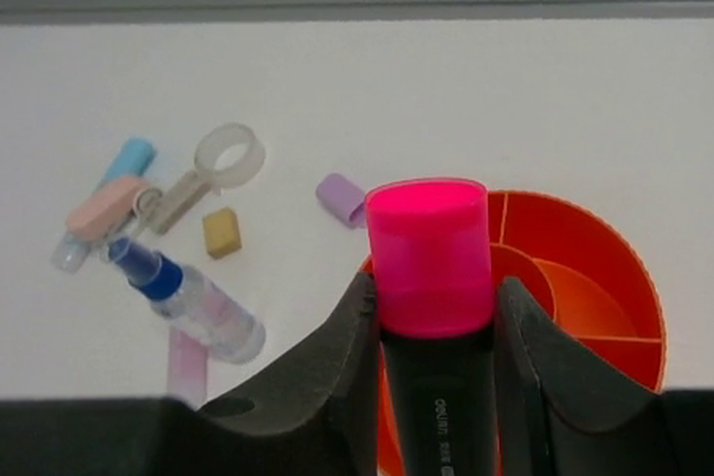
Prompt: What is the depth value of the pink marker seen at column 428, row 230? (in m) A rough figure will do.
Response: 0.12 m.

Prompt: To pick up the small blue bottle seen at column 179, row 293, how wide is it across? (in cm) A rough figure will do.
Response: 3 cm.

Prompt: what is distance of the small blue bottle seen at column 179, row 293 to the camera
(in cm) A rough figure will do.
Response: 33 cm.

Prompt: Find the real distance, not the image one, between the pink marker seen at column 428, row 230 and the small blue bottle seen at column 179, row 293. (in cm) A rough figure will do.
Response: 25 cm.

